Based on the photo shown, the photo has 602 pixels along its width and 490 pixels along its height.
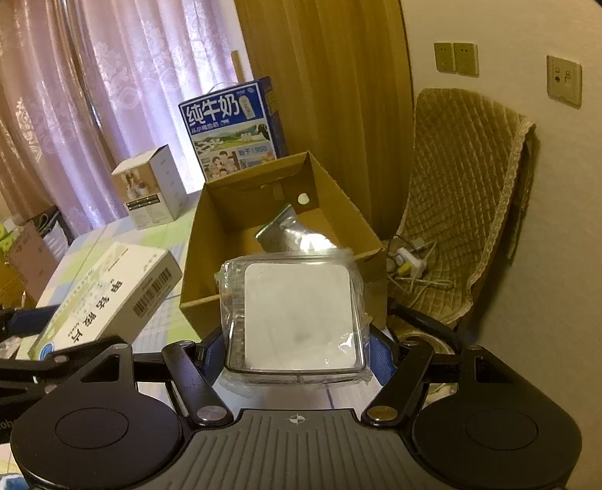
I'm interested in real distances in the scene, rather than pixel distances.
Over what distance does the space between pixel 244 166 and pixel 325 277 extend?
1.957 feet

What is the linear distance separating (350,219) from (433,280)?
0.527 meters

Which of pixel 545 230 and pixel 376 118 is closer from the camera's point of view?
pixel 545 230

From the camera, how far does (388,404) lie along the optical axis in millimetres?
59

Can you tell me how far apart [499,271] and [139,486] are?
0.830 meters

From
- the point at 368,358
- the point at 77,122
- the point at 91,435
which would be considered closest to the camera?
the point at 91,435

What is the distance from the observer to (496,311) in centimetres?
69.1

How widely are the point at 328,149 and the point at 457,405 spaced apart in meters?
0.828

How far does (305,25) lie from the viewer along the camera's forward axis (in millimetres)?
607

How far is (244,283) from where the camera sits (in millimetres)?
123

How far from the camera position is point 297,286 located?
4.88 inches

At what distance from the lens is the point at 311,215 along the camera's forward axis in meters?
0.557

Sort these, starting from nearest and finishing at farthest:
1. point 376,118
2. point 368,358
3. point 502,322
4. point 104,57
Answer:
point 368,358
point 502,322
point 376,118
point 104,57

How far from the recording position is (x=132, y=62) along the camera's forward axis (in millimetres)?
1067

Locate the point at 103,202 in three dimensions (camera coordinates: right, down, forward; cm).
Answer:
(-111.8, -25.7, 138.1)

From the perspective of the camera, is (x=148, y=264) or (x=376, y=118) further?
(x=376, y=118)

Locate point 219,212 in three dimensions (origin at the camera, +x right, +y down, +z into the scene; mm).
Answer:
(-152, -61, 530)

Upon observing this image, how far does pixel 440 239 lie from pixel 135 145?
1463mm

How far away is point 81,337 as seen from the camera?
12.7 centimetres

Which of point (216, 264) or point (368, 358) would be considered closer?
point (368, 358)

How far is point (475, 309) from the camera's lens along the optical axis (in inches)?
31.33

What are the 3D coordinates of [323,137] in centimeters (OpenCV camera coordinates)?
(6.5, -30.6, 79.3)

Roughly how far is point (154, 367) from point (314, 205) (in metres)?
0.502
